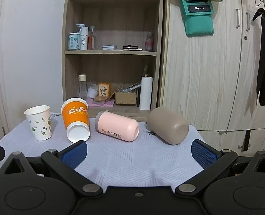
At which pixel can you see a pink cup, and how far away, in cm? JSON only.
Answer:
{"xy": [117, 129], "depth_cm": 41.2}

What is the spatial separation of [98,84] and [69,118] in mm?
601

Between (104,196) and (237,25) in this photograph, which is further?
(237,25)

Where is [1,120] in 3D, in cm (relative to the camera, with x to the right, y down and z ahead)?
(-122.2, 12.1, 113.5)

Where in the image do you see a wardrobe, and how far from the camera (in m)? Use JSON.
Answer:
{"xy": [227, 74], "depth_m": 0.675}

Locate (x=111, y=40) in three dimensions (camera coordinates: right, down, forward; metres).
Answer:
(-0.136, -0.425, 0.963)

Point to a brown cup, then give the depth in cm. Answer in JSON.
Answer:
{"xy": [167, 126], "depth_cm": 40.6}

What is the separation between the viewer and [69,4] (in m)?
0.668

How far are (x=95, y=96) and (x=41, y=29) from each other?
711 millimetres

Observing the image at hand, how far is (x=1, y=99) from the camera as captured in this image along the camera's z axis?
112.3 cm

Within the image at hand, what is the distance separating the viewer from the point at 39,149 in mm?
346

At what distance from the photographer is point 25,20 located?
0.961 metres

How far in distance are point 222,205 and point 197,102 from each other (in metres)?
0.744

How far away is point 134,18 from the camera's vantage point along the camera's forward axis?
909 millimetres

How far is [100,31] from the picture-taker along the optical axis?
0.945 m

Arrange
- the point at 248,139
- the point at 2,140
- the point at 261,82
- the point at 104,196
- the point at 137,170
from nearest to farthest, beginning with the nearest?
the point at 104,196 → the point at 137,170 → the point at 2,140 → the point at 261,82 → the point at 248,139

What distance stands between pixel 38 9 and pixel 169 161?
134.5 centimetres

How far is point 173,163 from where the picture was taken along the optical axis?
0.346 meters

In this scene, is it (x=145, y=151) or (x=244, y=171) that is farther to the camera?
(x=145, y=151)

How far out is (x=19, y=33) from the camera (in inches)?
39.12

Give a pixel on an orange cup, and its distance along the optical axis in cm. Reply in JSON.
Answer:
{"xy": [76, 120], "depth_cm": 39.4}
